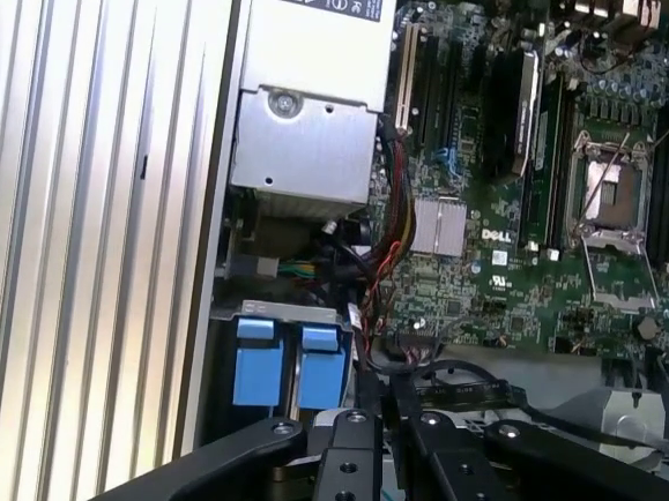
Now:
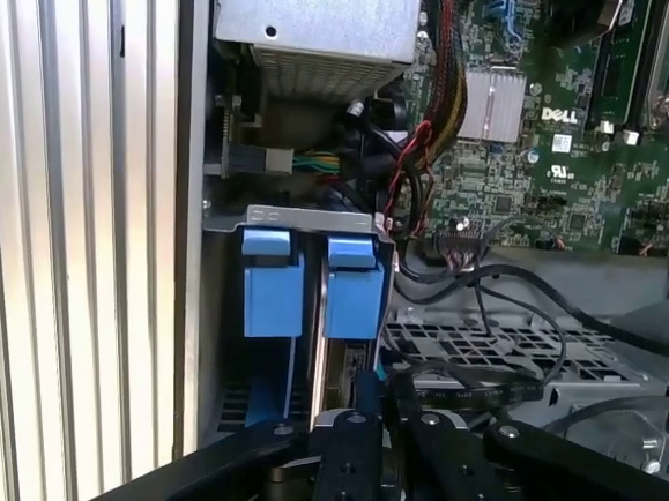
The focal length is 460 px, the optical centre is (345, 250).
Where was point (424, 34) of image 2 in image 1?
[385, 171]
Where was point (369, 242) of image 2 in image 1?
[334, 331]
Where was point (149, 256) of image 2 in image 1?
[144, 345]
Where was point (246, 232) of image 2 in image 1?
[240, 320]
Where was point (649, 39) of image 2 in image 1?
[561, 180]
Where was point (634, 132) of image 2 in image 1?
[556, 250]
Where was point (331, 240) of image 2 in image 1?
[305, 329]
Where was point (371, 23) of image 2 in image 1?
[338, 178]
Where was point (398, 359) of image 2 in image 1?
hidden
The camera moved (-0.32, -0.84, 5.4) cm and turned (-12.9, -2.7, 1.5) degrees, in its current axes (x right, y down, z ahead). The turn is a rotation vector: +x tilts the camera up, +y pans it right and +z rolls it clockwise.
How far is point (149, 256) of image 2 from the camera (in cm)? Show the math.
Same point in image 1: (144, 345)
Lens distortion: small
With the camera's turn undone = (144, 345) rotated by (12.9, 2.7, -1.5) degrees = (174, 244)
Parallax in x = 174 - 149 = 25 px
Pixels from centre = 174 - 345 = -171 px
Depth = (focal length × move right - pixels from centre × move ahead) / parallax = (460 × (-0.32) - (-171) × 5.4) / 25 = (-147.2 - (-923.4)) / 25 = 776.2 / 25 = 31.0 cm
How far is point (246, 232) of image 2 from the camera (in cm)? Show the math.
Same point in image 1: (240, 320)
Lens distortion: small
With the camera's turn undone = (240, 320) rotated by (12.9, 2.7, -1.5) degrees = (264, 218)
Parallax in x = 264 - 246 = 18 px
Pixels from centre = 264 - 345 = -81 px
Depth = (focal length × move right - pixels from centre × move ahead) / parallax = (460 × (-0.32) - (-81) × 5.4) / 18 = (-147.2 - (-437.4)) / 18 = 290.2 / 18 = 16.1 cm
